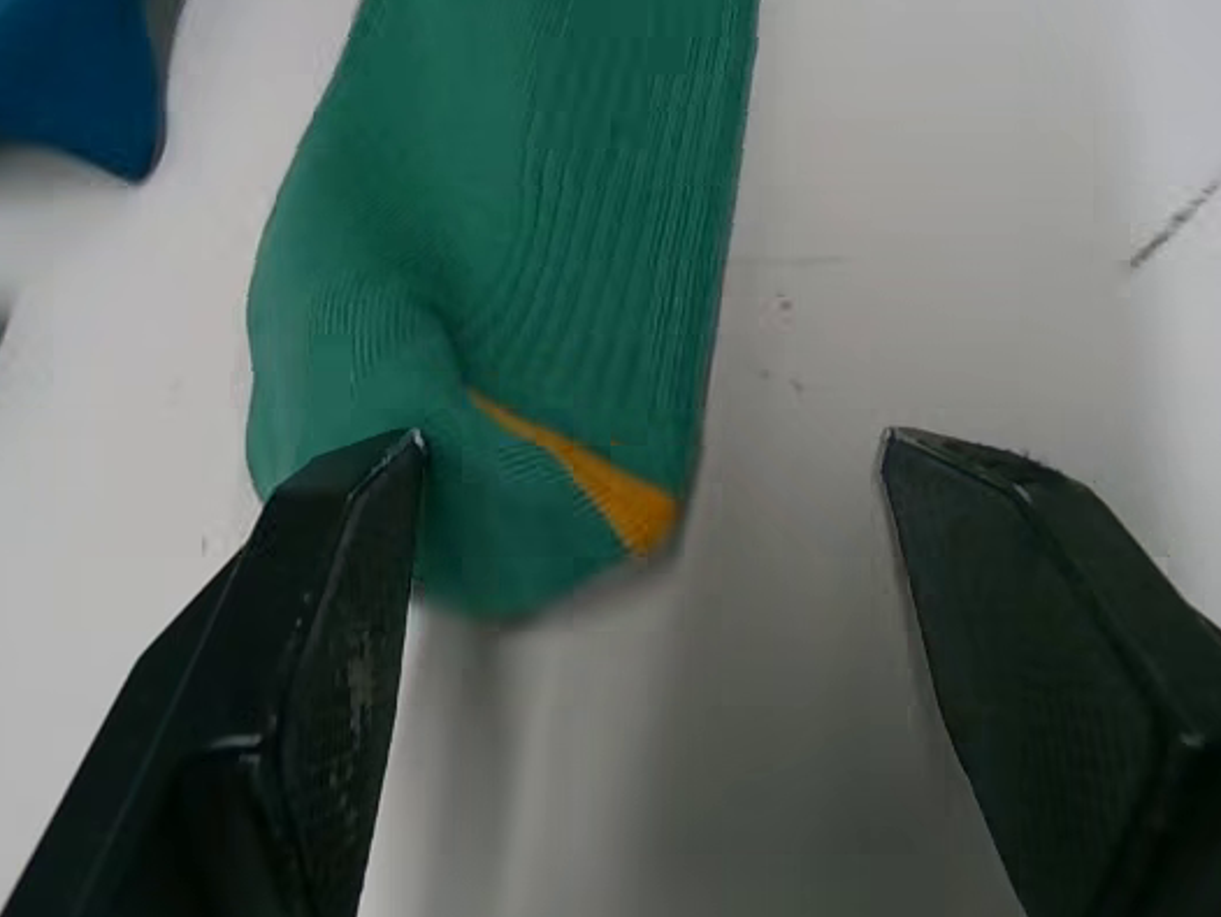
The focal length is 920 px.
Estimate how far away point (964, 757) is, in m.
0.078
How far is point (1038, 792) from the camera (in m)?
0.067
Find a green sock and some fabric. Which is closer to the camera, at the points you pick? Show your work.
Green sock: at (488, 272), depth ≈ 11.3 cm
Fabric: at (19, 45), depth ≈ 17.3 cm
Depths: 11.3 < 17.3
Closer to the camera: green sock
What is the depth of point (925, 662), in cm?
9.4
